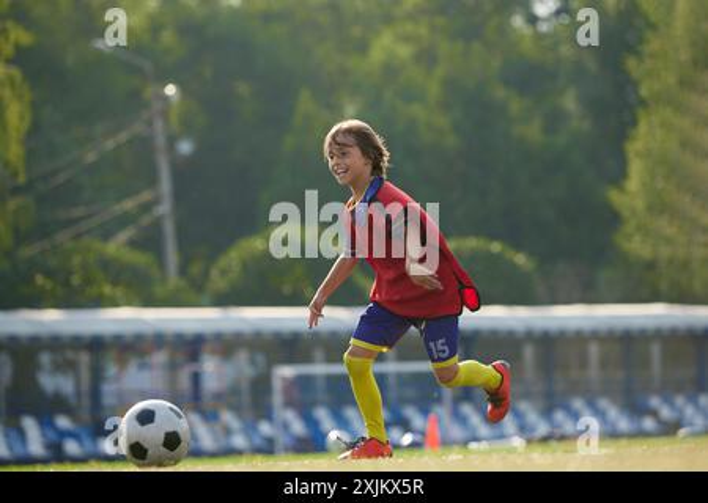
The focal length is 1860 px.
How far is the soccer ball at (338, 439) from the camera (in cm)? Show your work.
Opposite edges: (325, 441), (354, 441)
Actual size ~ 29.7 cm
Size in the image = 354 - 325 = 29 px
Depth = focal length * actual size / size in the image = 1860 * 29.7 / 29 = 1904.9 cm
